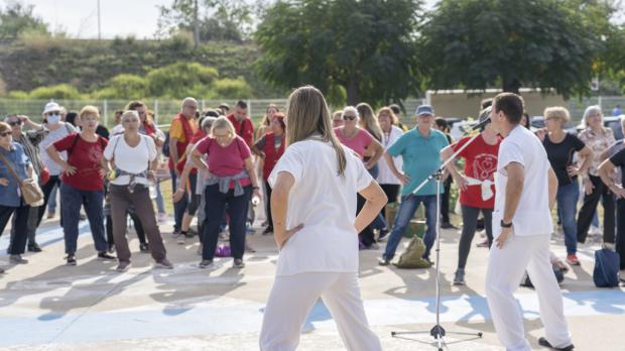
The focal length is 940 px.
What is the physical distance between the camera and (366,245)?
39.8ft

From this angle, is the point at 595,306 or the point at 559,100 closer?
the point at 595,306

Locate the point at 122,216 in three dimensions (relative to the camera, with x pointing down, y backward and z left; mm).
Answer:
(463, -10633, 2153)

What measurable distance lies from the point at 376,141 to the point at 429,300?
3054 millimetres

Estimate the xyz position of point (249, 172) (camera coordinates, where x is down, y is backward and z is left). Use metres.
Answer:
(-0.03, -10.55, 0.71)

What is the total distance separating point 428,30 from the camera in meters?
34.6

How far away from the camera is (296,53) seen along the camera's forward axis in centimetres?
3475

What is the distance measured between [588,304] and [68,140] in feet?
19.9

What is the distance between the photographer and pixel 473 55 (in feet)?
110

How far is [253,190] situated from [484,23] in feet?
76.9

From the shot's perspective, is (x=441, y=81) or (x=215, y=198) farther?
(x=441, y=81)

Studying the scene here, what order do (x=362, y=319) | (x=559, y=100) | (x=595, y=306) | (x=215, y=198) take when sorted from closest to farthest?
(x=362, y=319) < (x=595, y=306) < (x=215, y=198) < (x=559, y=100)

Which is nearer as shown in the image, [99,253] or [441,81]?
[99,253]

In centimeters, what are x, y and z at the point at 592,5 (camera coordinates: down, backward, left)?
(-741, -4094, -1220)

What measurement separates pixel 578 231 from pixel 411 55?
23524 mm

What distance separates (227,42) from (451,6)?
143ft

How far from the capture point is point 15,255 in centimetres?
1130

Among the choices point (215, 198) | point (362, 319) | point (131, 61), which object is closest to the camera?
point (362, 319)

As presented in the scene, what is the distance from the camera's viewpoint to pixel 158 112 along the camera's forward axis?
38688 mm

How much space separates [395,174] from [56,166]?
5.59 metres

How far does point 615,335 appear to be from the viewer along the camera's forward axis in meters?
7.25

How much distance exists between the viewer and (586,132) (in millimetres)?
12078

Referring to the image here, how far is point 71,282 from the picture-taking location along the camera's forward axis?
393 inches
